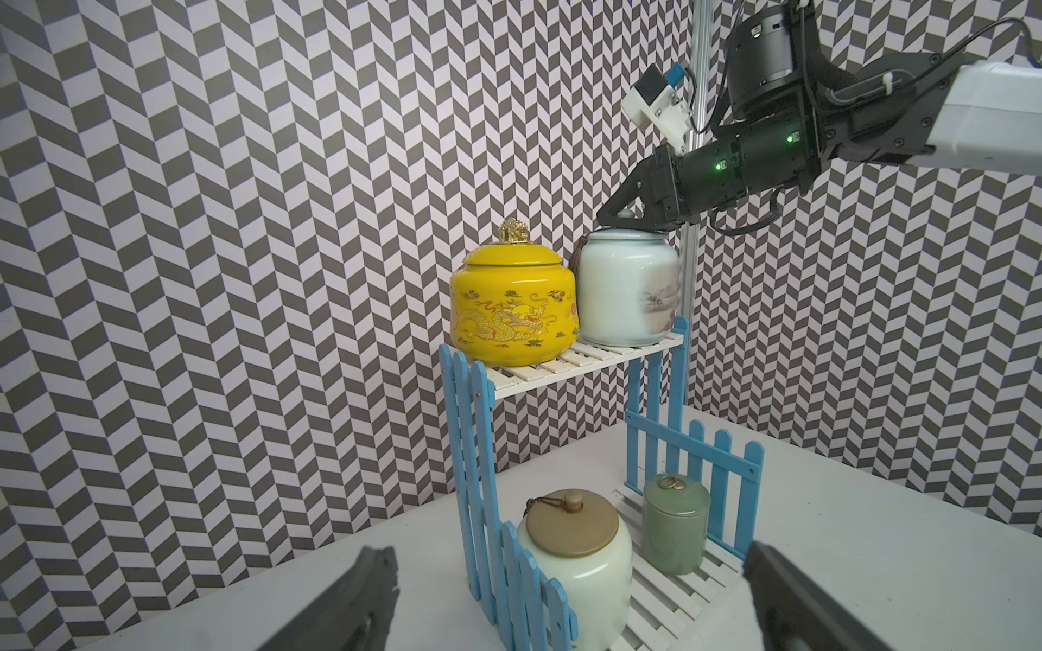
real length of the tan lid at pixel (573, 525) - 3.9 in
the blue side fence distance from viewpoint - 14.3 in
